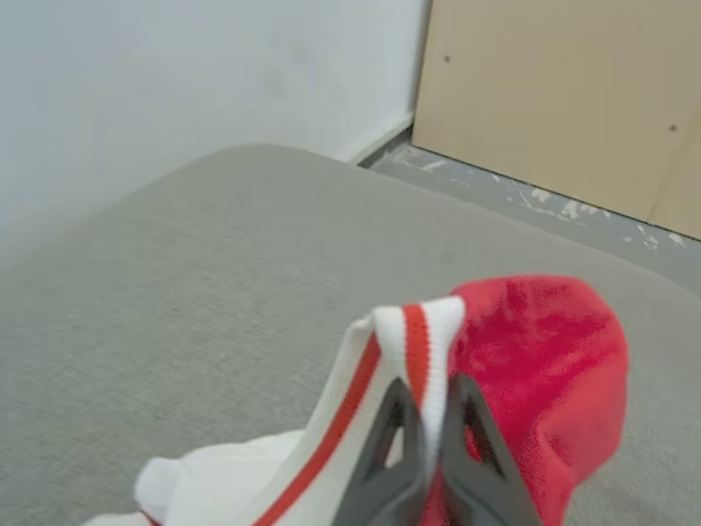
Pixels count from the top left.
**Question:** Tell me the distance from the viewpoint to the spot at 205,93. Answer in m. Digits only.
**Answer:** 0.729

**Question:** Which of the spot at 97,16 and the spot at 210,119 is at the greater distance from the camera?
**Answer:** spot at 210,119

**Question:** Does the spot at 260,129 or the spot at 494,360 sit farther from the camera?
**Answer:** spot at 260,129

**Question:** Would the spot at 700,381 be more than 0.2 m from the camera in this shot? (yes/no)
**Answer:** Yes.

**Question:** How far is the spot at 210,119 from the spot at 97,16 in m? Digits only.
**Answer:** 0.204

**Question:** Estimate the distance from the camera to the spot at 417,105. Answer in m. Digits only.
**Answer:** 1.410

